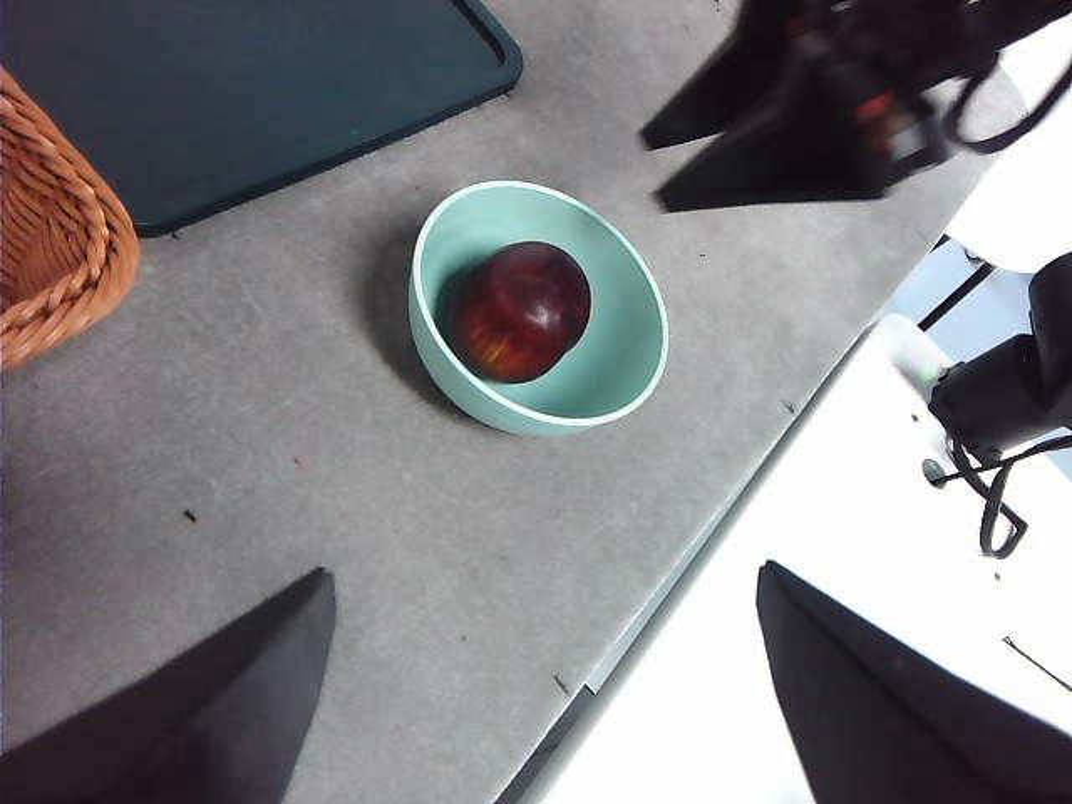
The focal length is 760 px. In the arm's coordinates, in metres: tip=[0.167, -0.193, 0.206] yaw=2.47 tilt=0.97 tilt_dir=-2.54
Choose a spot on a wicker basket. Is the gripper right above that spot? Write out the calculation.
Wicker basket: pixel (52, 252)
Going straight down, the gripper lands at: (347, 742)
Offset right in the image ≈ -0.126 m
Offset up in the image ≈ 0.140 m
Image right, in the arm's axes = (cos(yaw), sin(yaw)) = (cos(2.47), sin(2.47)) = (-0.783, 0.622)
Image up, in the arm's axes = (-sin(yaw), cos(yaw)) = (-0.622, -0.783)
Move = offset right × image right + offset up × image up = -0.126 × (-0.783, 0.622) + 0.140 × (-0.622, -0.783) = (0.012, -0.188) m
New position = tip + move = (0.167, -0.193) + (0.012, -0.188) = (0.179, -0.381) m
Distance to move = √(0.012² + (-0.188)²) = 0.188 m
Lined up (within 0.02 m)? 0.188 ≥ 0.02, so no
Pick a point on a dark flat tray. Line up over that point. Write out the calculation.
Dark flat tray: pixel (252, 86)
Going straight down, the gripper lands at: (347, 742)
Offset right in the image ≈ -0.086 m
Offset up in the image ≈ 0.284 m
Image right, in the arm's axes = (cos(yaw), sin(yaw)) = (cos(2.47), sin(2.47)) = (-0.783, 0.622)
Image up, in the arm's axes = (-sin(yaw), cos(yaw)) = (-0.622, -0.783)
Move = offset right × image right + offset up × image up = -0.086 × (-0.783, 0.622) + 0.284 × (-0.622, -0.783) = (-0.109, -0.276) m
New position = tip + move = (0.167, -0.193) + (-0.109, -0.276) = (0.058, -0.469) m
Distance to move = √((-0.109)² + (-0.276)²) = 0.297 m
Already lined up (within 0.02 m)? 0.297 ≥ 0.02, so no
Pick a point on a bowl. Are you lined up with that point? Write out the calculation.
Bowl: pixel (623, 342)
Going straight down, the gripper lands at: (347, 742)
Offset right in the image ≈ 0.101 m
Offset up in the image ≈ 0.176 m
Image right, in the arm's axes = (cos(yaw), sin(yaw)) = (cos(2.47), sin(2.47)) = (-0.783, 0.622)
Image up, in the arm's axes = (-sin(yaw), cos(yaw)) = (-0.622, -0.783)
Move = offset right × image right + offset up × image up = 0.101 × (-0.783, 0.622) + 0.176 × (-0.622, -0.783) = (-0.189, -0.075) m
New position = tip + move = (0.167, -0.193) + (-0.189, -0.075) = (-0.022, -0.268) m
Distance to move = √((-0.189)² + (-0.075)²) = 0.203 m
Lined up (within 0.02 m)? 0.203 ≥ 0.02, so no
